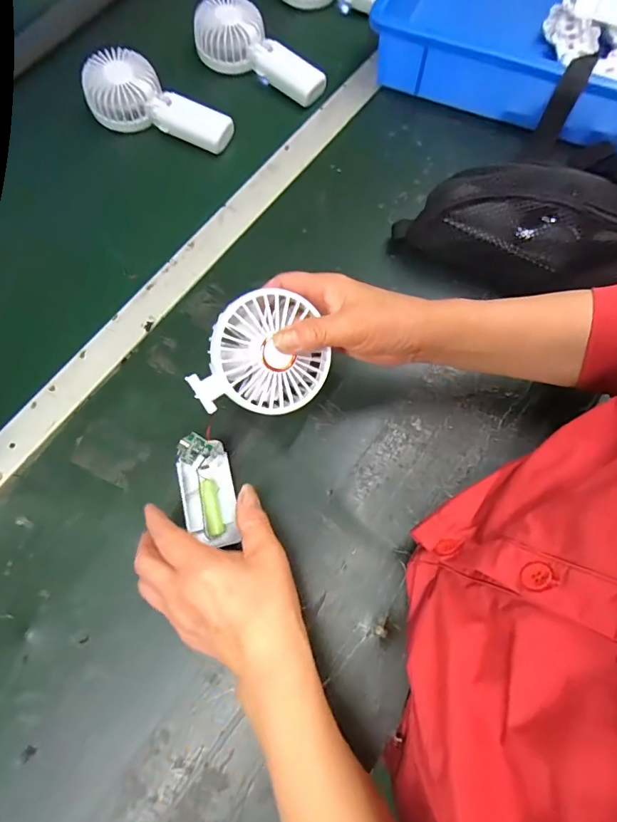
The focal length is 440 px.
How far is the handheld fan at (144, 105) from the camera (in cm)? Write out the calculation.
Endpoints: (87, 58), (222, 152)
Real span: about 20.0 cm
Span in pixels = sqrt((222 - 87)^2 + (152 - 58)^2) = 165 px
Distance = focal length * real span / span in pixels = 440 * 20.0 / 165 = 53.3 cm
